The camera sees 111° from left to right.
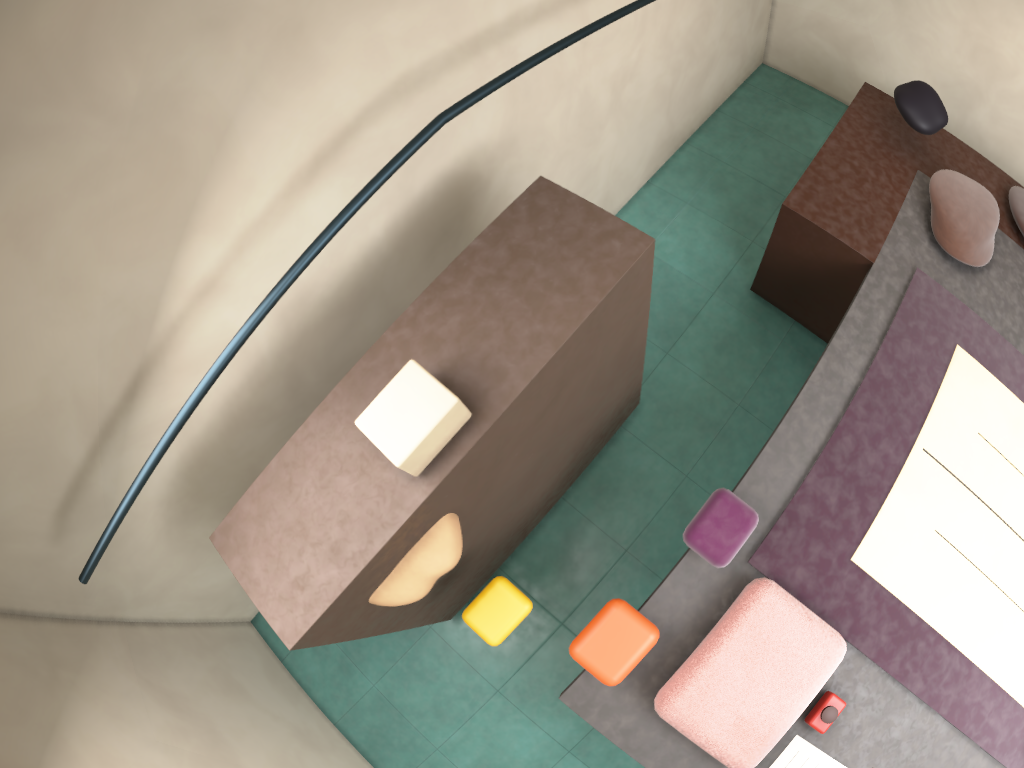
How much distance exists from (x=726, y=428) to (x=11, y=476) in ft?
9.269

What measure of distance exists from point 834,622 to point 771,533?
0.388 m

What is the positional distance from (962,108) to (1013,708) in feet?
11.241

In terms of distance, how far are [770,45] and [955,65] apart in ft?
4.725

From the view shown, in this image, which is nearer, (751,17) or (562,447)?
(562,447)

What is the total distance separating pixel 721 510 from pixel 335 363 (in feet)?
4.714

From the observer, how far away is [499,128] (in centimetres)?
177.5

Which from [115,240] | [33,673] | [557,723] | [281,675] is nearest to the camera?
[115,240]

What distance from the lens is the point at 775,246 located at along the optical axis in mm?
2212

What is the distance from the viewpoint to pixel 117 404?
1.205 meters

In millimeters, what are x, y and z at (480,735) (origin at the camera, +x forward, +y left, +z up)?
(2107, 149, -1660)

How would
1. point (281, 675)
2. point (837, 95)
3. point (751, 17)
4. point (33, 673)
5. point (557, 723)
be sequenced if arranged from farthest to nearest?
1. point (837, 95)
2. point (751, 17)
3. point (281, 675)
4. point (557, 723)
5. point (33, 673)

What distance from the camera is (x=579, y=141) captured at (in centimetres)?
221.0

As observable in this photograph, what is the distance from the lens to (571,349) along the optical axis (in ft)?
4.322

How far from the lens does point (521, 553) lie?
7.864ft

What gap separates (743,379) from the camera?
2.481 m

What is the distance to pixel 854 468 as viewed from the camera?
5.029ft

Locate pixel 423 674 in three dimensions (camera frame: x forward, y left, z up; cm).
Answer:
(226.2, 42.8, -140.4)

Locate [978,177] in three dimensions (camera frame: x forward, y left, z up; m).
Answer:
(1.818, -2.411, 1.067)

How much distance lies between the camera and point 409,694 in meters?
2.235

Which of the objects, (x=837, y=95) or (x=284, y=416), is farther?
(x=837, y=95)

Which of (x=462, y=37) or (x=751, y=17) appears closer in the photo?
(x=462, y=37)

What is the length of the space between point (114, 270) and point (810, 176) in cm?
259.0
